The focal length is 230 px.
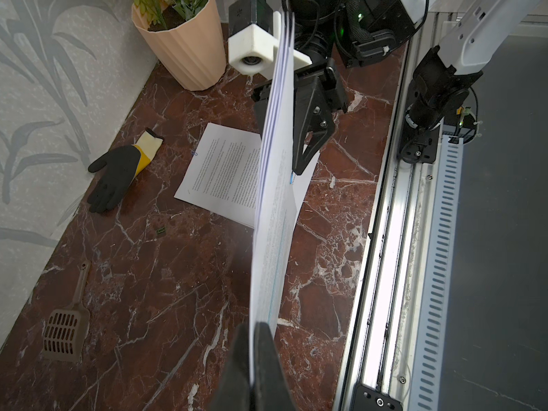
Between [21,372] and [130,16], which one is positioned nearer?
[21,372]

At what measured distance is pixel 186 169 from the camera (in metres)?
0.572

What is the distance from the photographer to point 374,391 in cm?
39.3

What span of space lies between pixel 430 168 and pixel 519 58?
335 millimetres

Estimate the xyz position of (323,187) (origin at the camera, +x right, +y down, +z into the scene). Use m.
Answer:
(0.105, -0.036, 0.519)

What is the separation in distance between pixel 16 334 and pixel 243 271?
55.2 cm

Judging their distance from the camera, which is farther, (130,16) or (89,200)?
(130,16)

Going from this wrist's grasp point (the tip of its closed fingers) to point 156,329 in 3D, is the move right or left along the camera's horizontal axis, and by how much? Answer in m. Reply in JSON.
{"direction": "left", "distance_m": 0.236}

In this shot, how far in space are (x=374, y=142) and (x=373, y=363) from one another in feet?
1.346

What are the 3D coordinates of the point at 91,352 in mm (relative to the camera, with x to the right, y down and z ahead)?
(-387, 292, 456)

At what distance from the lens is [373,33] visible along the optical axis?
0.917 feet

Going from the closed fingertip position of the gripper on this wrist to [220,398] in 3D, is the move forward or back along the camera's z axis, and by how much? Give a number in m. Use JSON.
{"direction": "back", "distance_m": 0.035}

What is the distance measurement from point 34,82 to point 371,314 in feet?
2.686

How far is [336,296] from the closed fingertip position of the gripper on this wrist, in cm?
39.1

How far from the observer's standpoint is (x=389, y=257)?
18.21 inches

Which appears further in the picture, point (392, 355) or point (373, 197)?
point (373, 197)

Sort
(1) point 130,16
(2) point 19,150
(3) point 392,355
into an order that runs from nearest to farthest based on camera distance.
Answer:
1. (3) point 392,355
2. (2) point 19,150
3. (1) point 130,16

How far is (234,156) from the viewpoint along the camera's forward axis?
56.8cm

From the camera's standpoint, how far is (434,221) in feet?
1.552

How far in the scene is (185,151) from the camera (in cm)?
58.9

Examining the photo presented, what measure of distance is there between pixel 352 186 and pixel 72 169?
70.2 centimetres

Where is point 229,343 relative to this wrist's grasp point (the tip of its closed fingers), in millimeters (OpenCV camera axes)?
(-78, 199, 344)

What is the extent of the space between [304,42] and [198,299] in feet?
1.493

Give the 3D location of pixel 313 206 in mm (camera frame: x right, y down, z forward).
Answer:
(83, 2, 508)

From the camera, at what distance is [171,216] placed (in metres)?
0.536

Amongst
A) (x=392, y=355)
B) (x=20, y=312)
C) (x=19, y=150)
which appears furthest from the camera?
(x=20, y=312)

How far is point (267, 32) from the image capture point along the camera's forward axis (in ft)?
0.637
